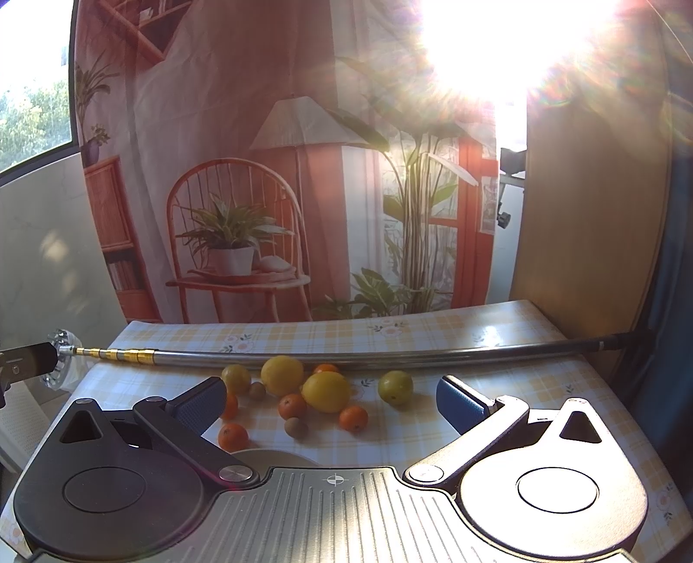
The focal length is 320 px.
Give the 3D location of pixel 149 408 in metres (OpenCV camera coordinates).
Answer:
(-0.053, 0.031, 0.080)

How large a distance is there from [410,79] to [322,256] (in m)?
0.509

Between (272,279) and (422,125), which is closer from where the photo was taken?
(422,125)

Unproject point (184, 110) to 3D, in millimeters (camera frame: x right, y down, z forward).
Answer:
(-385, -504, 675)

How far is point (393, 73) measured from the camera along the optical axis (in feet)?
1.953

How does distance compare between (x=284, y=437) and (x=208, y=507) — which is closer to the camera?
(x=208, y=507)

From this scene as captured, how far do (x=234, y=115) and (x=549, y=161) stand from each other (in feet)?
2.343

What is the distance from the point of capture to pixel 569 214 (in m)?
0.483

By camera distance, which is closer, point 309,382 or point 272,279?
point 309,382

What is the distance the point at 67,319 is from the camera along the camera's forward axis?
1049mm

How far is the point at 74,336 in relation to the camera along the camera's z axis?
607 mm

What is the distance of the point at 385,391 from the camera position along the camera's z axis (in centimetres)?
40.8

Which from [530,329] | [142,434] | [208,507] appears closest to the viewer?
[208,507]

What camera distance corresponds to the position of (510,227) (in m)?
0.927

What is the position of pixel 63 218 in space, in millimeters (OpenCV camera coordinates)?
(-1066, -337, 926)

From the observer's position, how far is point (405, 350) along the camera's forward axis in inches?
20.62

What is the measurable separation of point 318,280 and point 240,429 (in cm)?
57.6

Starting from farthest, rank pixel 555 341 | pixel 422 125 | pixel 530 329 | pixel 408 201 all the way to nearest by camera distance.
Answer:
pixel 408 201 > pixel 422 125 > pixel 530 329 > pixel 555 341

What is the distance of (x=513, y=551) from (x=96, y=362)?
0.727 m

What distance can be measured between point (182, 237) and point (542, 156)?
0.933 metres

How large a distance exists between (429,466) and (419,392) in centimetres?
39.9

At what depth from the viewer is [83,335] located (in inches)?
43.70

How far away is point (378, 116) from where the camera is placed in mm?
655
